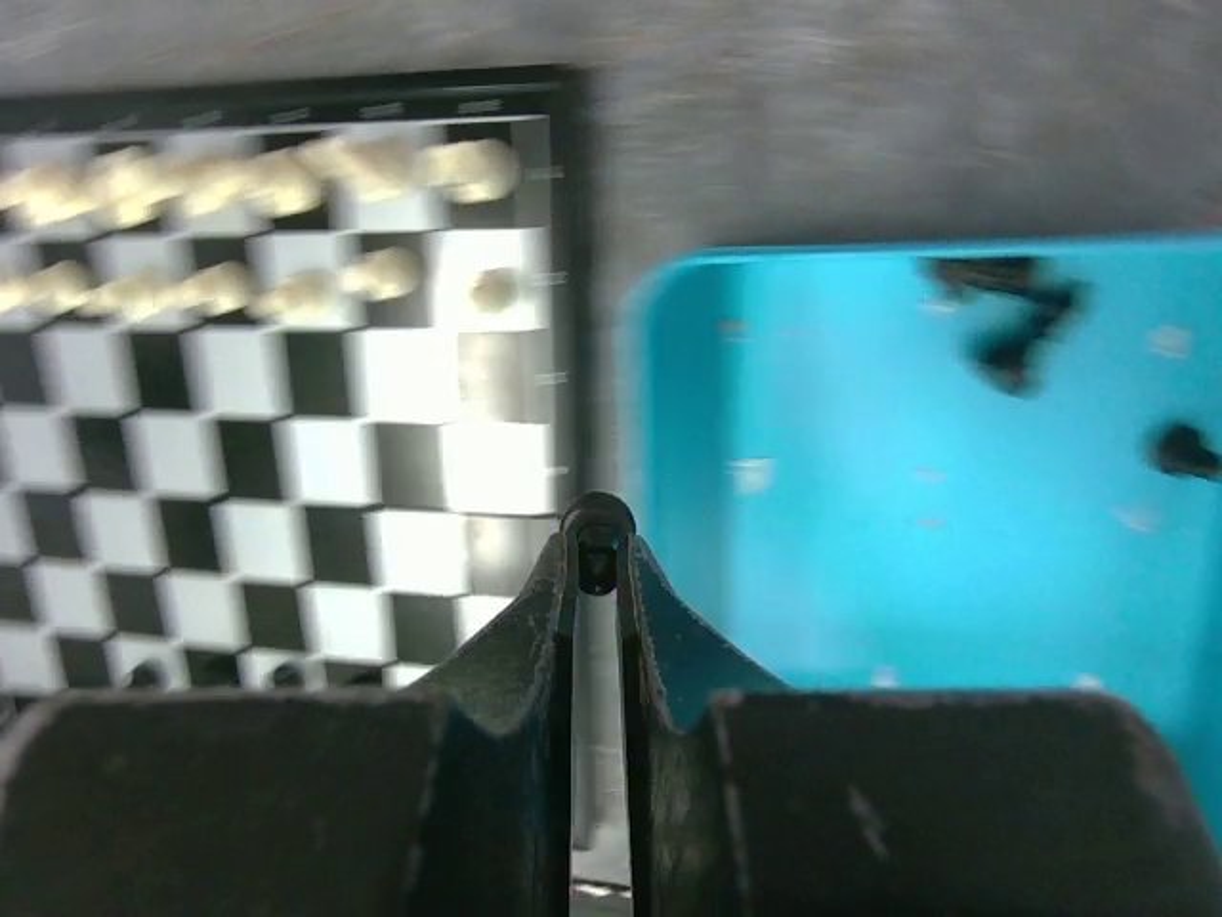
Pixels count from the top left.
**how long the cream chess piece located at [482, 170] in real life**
It's about 3.0 cm long.

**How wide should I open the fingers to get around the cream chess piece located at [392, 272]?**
I'd put it at 1.5 cm.

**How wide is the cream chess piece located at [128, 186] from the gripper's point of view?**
Roughly 2.5 cm.

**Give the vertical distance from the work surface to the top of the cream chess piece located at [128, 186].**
It reaches 2.1 cm.

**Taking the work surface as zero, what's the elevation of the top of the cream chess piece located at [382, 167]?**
Its top is 4.5 cm up.

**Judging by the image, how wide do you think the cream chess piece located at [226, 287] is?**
Roughly 1.5 cm.

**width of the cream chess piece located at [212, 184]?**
Close to 2.3 cm.

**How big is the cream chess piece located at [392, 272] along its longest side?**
That's around 2.6 cm.

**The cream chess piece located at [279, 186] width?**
Roughly 2.2 cm.

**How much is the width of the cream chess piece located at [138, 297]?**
Around 1.6 cm, I'd say.

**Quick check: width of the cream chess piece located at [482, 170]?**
1.7 cm, roughly.

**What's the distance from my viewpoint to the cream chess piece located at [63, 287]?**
Roughly 26.4 cm.

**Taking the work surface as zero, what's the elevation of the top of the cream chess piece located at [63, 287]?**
It reaches 1.9 cm.

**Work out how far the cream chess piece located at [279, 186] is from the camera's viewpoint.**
The camera is 23.3 cm from the cream chess piece located at [279, 186].

